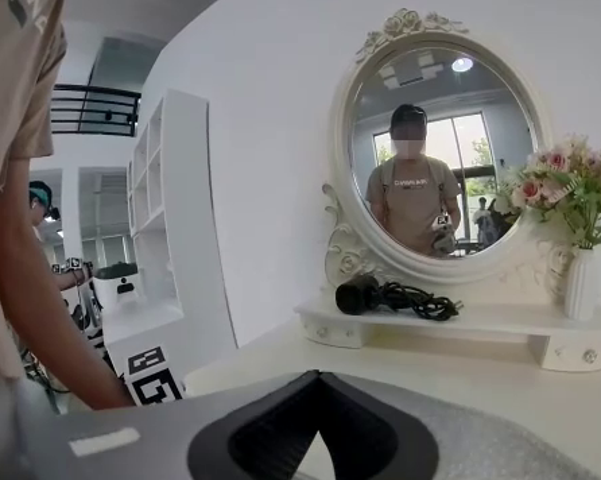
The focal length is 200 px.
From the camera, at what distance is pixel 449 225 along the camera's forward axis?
0.39 m

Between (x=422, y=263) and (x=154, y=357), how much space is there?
52.1cm

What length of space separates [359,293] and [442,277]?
193 millimetres

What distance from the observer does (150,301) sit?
4.168ft

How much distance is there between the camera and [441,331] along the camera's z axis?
1.219ft

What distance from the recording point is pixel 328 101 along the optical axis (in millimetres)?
560

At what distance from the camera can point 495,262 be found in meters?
0.31

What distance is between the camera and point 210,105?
1044 mm

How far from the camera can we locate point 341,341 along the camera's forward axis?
16.86 inches

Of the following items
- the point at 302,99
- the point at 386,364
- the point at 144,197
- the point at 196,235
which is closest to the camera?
the point at 386,364

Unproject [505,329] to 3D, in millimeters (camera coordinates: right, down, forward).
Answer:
(342, 135, 220)

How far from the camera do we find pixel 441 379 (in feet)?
0.82

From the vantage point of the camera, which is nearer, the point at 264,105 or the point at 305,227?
the point at 305,227

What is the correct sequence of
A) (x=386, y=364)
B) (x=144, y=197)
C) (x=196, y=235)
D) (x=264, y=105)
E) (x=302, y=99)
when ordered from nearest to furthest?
1. (x=386, y=364)
2. (x=302, y=99)
3. (x=264, y=105)
4. (x=196, y=235)
5. (x=144, y=197)

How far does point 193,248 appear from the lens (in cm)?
92.9

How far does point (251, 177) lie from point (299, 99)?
1.118ft

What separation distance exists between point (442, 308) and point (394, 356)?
148 mm

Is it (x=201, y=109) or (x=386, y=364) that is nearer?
(x=386, y=364)

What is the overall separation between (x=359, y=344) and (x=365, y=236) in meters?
0.26

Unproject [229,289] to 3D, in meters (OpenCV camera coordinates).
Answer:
(-0.365, 0.243, 0.997)

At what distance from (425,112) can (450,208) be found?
242 millimetres

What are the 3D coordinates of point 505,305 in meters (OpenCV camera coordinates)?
(0.420, 0.117, 0.284)
